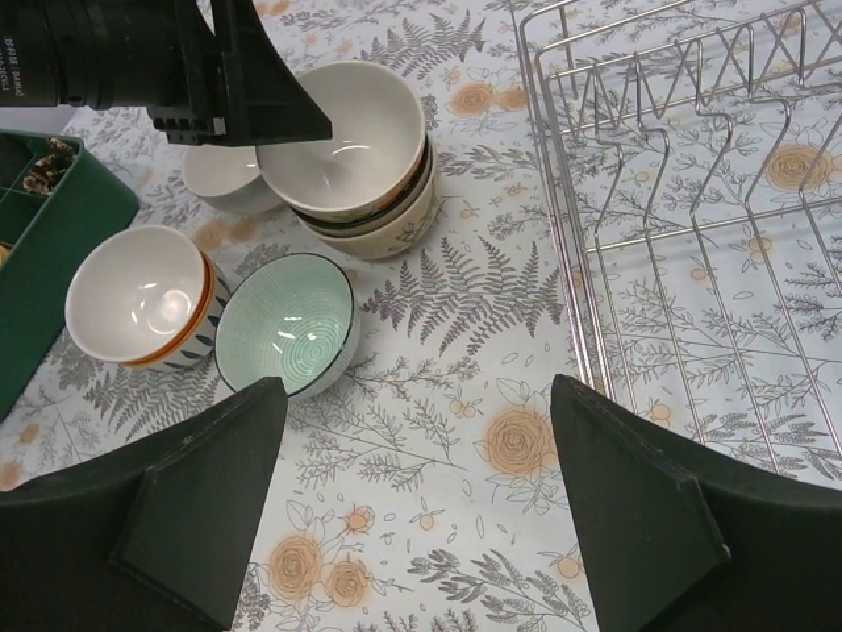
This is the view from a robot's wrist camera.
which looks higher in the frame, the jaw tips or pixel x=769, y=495 The jaw tips.
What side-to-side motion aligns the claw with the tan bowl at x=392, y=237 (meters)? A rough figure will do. Left by 0.02 meters.
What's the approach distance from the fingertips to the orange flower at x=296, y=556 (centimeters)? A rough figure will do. Roughly 2 centimeters.
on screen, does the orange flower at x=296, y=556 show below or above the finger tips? Below.
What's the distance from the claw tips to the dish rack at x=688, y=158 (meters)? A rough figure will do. Roughly 0.33 meters.
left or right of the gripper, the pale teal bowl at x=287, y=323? Left.
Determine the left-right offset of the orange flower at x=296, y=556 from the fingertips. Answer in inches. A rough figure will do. Left by 3 inches.
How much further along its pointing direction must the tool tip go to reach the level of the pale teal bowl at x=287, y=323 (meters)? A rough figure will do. Roughly 0.18 meters.
